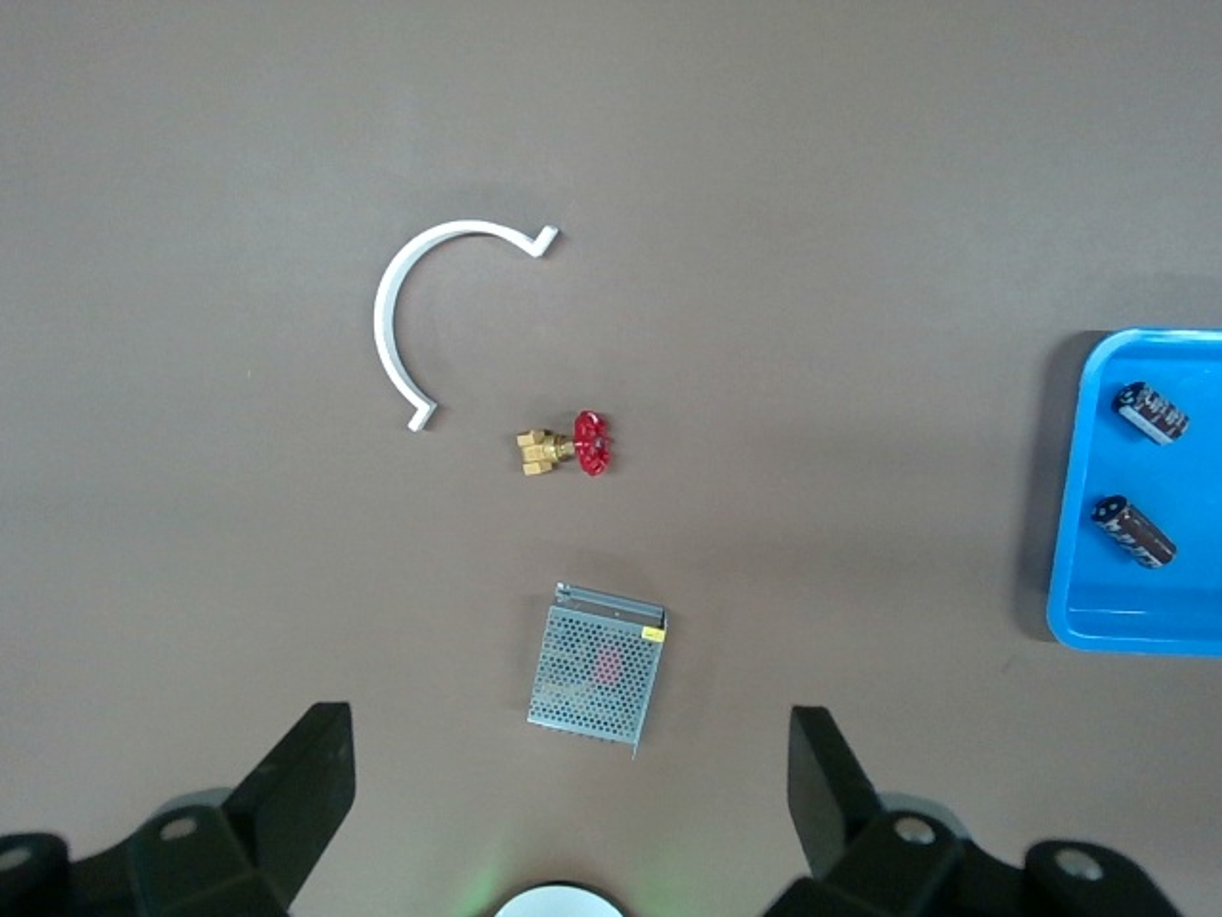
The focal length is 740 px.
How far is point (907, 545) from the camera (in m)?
0.632
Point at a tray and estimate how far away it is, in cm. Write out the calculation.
Position in the image: (1117, 606)
Opposite edges: (1134, 329), (1134, 652)
Size in pixels = 652 - 329 = 323 px
Actual size ≈ 26.3 cm
Depth = focal length * actual size / size in pixels = 740 * 26.3 / 323 = 60.3 cm
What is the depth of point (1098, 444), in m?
0.602
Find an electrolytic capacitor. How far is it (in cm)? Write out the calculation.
Position in the image: (1114, 514)
Opposite edges: (1101, 501), (1167, 562)
Size in pixels = sqrt((1167 - 1101)^2 + (562 - 501)^2) = 90 px
Actual size ≈ 6.9 cm
Depth = focal length * actual size / size in pixels = 740 * 6.9 / 90 = 56.7 cm
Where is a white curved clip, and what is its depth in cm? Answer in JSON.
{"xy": [464, 228], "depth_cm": 58.0}
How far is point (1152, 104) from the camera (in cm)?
55.8
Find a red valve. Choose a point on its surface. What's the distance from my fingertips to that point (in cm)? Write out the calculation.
Where the fingertips would meet: at (570, 746), depth ≈ 16.4 cm
Red valve: at (592, 440), depth ≈ 58.6 cm
Forward = object depth - fingertip depth = 58.6 - 16.4 = 42.2 cm
Right of the fingertips ≈ -0.9 cm
Down from the fingertips ≈ -8.3 cm
Total distance = sqrt(forward^2 + right^2 + down^2) = sqrt(42.2^2 + (-0.9)^2 + (-8.3)^2) = 43.0 cm
